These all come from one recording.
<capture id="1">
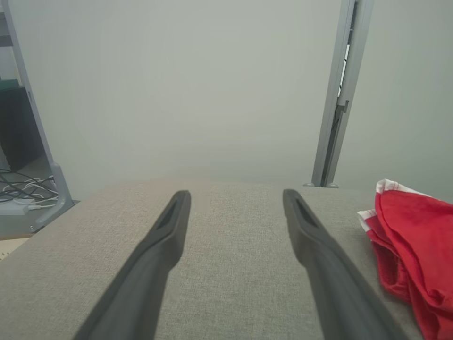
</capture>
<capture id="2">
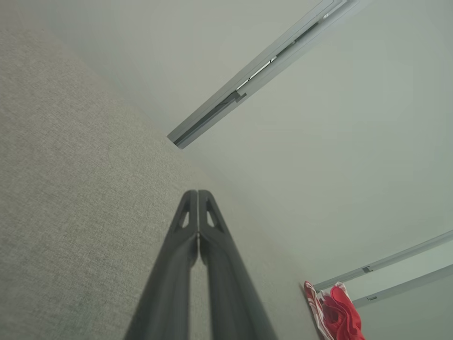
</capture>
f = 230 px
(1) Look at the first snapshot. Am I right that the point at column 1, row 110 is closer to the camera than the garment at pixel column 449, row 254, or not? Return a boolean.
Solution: false
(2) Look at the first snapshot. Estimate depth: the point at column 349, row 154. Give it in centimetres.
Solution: 67.6
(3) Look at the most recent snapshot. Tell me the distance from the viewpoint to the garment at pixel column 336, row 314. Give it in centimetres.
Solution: 48.4
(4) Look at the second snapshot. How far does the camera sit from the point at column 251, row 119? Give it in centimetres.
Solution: 70.2
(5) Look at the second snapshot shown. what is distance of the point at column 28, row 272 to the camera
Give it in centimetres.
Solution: 12.1
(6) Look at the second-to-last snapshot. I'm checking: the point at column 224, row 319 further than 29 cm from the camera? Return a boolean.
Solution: false
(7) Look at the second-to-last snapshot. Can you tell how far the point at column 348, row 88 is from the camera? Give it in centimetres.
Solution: 61.7
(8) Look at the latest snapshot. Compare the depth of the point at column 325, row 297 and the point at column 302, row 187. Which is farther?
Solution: point at column 302, row 187
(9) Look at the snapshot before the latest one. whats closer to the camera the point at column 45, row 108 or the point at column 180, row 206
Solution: point at column 180, row 206
